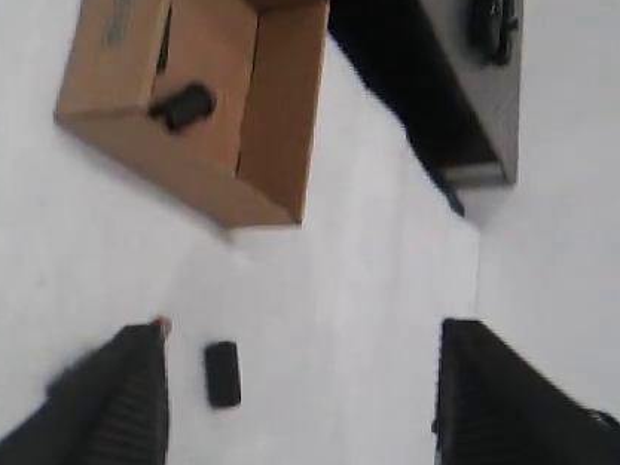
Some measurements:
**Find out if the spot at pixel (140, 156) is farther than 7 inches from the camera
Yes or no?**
yes

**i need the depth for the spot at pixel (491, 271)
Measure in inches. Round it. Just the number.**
37

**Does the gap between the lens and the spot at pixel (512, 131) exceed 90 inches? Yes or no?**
no

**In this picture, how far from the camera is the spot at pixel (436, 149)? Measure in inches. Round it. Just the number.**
33

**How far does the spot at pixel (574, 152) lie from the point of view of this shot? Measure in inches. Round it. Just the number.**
37

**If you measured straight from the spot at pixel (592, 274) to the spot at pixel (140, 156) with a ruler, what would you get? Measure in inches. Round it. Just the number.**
27

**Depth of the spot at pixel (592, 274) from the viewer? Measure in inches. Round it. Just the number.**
35

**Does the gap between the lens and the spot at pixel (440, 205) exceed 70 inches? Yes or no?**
no

